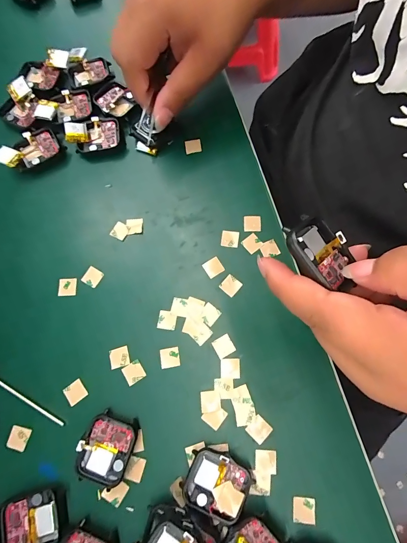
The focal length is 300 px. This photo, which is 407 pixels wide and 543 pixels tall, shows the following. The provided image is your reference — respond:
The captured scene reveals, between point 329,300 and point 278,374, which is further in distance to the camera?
point 278,374

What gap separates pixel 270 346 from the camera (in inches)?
9.54

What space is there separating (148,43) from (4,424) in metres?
0.31

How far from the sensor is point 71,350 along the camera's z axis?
26.2cm

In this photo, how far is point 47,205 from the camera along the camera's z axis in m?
0.30

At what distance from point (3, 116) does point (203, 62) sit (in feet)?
0.73

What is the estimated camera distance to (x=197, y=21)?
0.23 meters

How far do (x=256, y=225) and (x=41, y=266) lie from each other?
197mm

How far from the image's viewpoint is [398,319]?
11.9 cm

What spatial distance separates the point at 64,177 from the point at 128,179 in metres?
0.06

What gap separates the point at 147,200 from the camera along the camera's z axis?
29.6 cm

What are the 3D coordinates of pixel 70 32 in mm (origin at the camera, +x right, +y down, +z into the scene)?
(-165, -301, 394)

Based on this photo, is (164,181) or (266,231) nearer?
(266,231)

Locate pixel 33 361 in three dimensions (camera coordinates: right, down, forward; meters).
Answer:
(-0.137, 0.073, 0.260)

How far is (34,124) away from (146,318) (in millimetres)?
231

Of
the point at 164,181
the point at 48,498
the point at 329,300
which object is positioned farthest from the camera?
the point at 164,181

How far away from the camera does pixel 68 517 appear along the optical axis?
0.22 m

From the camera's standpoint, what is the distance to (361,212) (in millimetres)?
219

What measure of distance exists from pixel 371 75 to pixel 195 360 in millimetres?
253

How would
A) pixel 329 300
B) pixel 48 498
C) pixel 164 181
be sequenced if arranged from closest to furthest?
pixel 329 300 → pixel 48 498 → pixel 164 181

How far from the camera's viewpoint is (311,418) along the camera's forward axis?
8.91 inches

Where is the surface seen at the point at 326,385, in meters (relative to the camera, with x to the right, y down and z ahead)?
(0.097, 0.089, 0.228)
